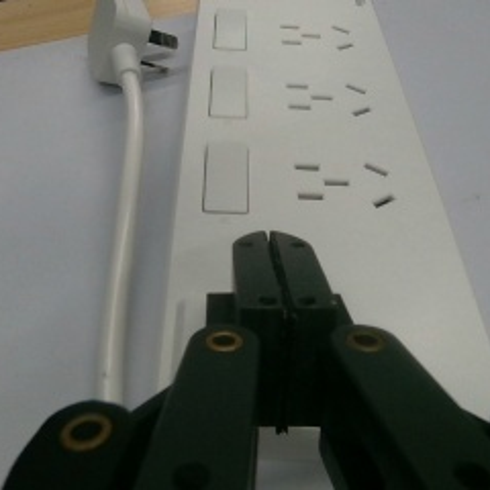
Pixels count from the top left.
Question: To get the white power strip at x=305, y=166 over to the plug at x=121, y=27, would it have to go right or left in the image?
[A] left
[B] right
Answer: A

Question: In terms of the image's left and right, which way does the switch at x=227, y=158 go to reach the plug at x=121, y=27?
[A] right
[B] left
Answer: B

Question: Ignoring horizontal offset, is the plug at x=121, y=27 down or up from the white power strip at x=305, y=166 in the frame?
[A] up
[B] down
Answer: A

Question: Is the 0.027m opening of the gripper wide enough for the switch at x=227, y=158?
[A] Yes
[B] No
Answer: A

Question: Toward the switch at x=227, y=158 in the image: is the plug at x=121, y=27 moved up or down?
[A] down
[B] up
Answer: A

